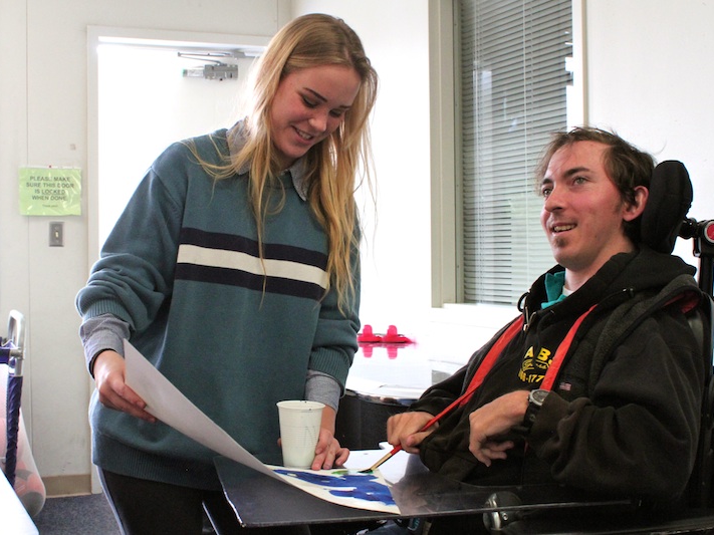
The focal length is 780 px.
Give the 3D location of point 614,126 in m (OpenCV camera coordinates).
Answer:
(0.67, -0.37, 2.04)

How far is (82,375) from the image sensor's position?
4.06m

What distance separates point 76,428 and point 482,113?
8.66ft

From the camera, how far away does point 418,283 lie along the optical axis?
3158 millimetres

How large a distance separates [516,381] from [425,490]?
43 centimetres

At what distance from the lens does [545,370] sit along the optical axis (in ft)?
4.58

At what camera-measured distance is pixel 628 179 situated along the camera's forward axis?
4.86 feet

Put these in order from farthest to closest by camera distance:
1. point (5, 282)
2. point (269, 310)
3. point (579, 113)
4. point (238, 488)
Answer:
1. point (5, 282)
2. point (579, 113)
3. point (269, 310)
4. point (238, 488)

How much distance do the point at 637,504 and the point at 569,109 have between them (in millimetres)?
1507

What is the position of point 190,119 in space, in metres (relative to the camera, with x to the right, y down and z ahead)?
(-0.93, -0.83, 4.37)

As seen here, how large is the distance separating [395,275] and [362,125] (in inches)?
76.6

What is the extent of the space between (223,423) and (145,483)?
150 millimetres

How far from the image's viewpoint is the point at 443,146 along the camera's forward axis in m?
3.07

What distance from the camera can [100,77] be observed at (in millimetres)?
4210

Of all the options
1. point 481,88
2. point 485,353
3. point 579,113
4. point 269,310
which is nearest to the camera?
point 269,310

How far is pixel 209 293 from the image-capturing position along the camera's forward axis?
1.26 metres

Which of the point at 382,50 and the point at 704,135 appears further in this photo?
the point at 382,50

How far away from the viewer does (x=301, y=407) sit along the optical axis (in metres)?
1.16

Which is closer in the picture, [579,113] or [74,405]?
[579,113]

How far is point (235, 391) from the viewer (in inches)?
49.8

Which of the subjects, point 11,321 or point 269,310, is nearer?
point 269,310

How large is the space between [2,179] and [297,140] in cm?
312

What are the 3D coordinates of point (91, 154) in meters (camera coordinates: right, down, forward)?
(-1.38, -0.59, 4.06)
